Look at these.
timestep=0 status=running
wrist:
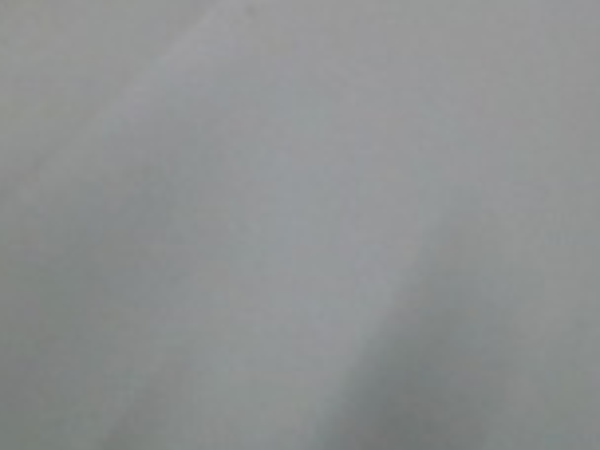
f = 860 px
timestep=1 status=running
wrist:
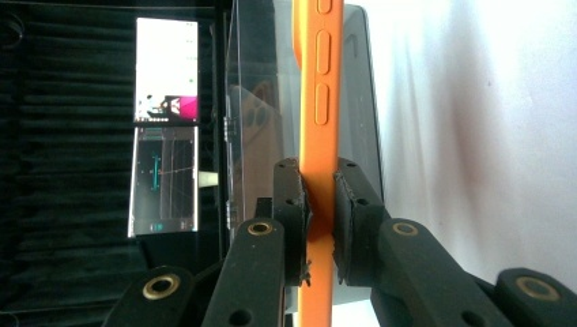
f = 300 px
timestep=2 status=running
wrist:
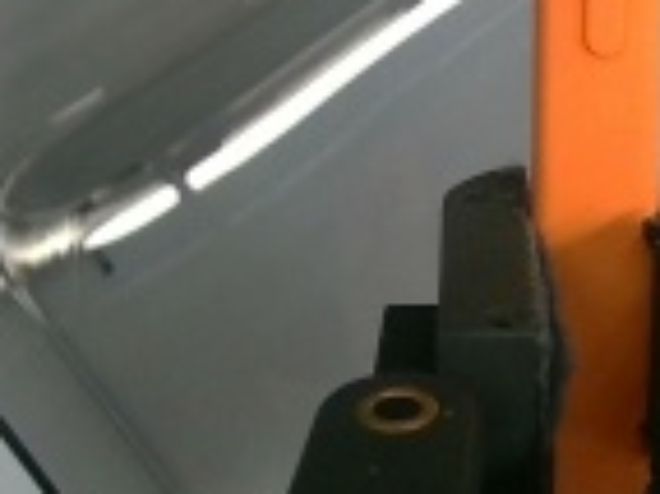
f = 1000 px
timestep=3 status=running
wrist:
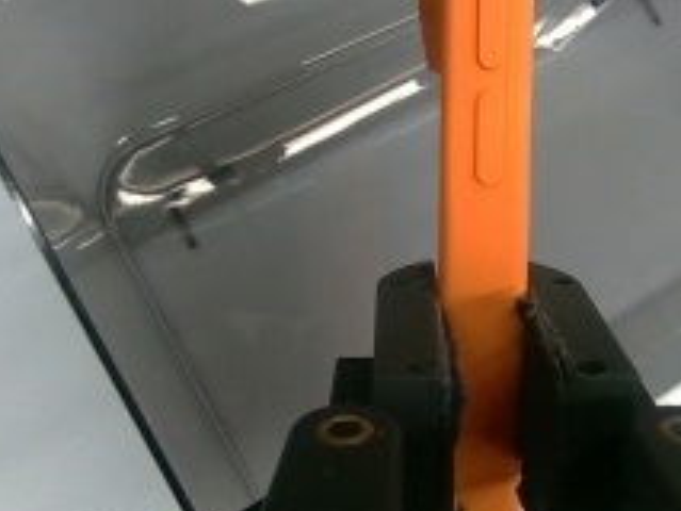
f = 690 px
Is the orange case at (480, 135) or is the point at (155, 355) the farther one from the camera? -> the point at (155, 355)
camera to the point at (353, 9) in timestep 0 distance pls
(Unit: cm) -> 19.9 cm
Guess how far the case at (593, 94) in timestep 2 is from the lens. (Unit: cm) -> 8.9 cm
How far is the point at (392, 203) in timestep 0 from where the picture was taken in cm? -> 17.1 cm
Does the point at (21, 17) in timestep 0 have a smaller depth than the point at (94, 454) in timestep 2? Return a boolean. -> true
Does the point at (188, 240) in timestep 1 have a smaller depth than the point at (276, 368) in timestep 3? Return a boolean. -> false
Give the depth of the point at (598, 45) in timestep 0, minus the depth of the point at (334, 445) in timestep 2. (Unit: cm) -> 14.0 cm
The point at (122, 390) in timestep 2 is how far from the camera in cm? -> 24.8 cm
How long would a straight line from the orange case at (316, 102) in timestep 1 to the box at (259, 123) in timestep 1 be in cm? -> 10.1 cm
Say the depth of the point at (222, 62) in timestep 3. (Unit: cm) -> 22.8 cm
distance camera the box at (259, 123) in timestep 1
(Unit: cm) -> 18.8 cm
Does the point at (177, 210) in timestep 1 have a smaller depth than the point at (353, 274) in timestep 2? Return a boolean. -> false
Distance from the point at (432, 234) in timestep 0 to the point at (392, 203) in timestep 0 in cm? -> 1.0 cm
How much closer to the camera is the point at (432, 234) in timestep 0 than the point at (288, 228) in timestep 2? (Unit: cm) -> 8.8 cm
